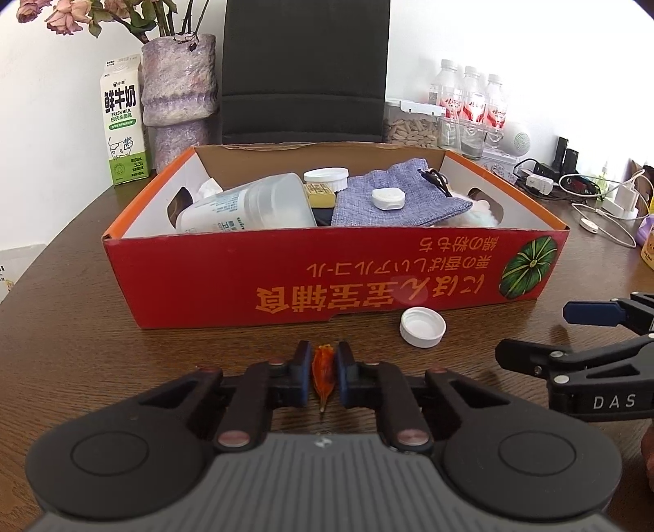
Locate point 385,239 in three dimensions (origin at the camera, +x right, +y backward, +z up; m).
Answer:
(0.033, -0.162, 0.019)

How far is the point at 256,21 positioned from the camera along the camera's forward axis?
33.3cm

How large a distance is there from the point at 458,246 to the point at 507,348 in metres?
0.069

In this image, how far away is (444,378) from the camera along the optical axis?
0.089 metres

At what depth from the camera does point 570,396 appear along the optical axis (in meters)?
0.092

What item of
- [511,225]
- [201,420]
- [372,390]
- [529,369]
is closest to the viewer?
[201,420]

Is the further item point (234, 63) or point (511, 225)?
point (234, 63)

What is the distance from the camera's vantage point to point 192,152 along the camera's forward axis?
310 millimetres

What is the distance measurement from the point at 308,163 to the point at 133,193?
28.8cm

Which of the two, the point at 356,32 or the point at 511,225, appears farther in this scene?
the point at 356,32

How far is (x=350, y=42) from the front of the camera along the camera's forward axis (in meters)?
0.364

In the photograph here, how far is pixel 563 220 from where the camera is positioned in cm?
40.7

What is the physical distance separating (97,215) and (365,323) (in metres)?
0.396

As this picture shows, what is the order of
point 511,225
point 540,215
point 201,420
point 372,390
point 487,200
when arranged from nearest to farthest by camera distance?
point 201,420 → point 372,390 → point 540,215 → point 511,225 → point 487,200

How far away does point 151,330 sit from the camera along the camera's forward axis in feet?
0.598

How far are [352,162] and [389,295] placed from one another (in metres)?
0.224

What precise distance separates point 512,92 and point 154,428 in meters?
0.811

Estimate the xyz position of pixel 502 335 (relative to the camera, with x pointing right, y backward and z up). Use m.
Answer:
(0.128, -0.191, -0.044)

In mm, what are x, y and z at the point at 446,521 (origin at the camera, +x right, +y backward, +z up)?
(20, -34, -40)

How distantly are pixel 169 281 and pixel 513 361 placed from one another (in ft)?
0.666

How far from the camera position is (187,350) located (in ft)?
0.562

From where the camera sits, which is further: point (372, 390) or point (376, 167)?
point (376, 167)

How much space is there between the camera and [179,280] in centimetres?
16.0
